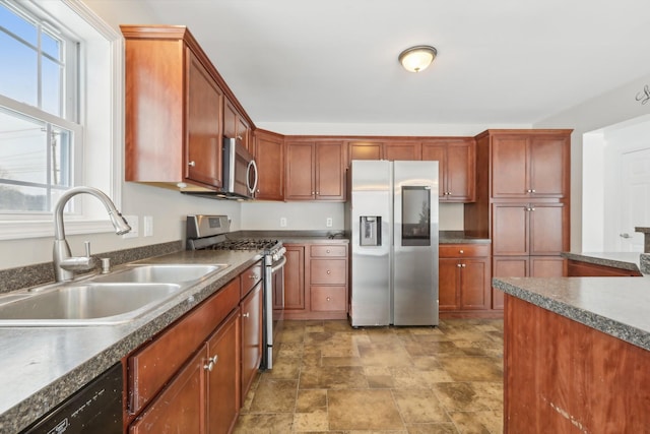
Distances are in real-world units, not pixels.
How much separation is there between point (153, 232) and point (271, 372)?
1312mm

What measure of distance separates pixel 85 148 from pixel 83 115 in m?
0.17

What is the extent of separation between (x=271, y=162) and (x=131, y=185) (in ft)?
6.47

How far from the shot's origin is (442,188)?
354 centimetres

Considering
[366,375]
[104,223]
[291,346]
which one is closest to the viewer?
[104,223]

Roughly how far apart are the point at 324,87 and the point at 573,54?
210cm

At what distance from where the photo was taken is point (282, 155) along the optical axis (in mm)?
3494

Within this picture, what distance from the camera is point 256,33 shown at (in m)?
2.01

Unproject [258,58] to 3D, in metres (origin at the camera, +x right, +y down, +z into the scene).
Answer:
(-0.55, -1.32, 2.33)

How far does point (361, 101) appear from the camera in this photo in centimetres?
309

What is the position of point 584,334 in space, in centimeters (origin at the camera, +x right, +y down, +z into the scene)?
(73, 33, 78)

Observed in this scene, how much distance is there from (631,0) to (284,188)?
3.14m

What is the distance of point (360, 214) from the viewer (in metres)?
2.98

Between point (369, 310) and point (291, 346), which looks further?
point (369, 310)

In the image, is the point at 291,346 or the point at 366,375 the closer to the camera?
the point at 366,375

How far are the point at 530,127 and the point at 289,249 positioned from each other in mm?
3681

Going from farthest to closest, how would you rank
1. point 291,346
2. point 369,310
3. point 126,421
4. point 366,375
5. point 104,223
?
point 369,310
point 291,346
point 366,375
point 104,223
point 126,421

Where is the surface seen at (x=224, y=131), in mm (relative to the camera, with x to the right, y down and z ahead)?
(-737, -628, 2057)

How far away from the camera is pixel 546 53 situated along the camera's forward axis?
7.43ft

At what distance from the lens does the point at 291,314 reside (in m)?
3.17

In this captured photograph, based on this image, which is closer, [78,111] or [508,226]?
[78,111]

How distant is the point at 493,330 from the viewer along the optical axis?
2904 mm

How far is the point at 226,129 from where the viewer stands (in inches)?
83.0
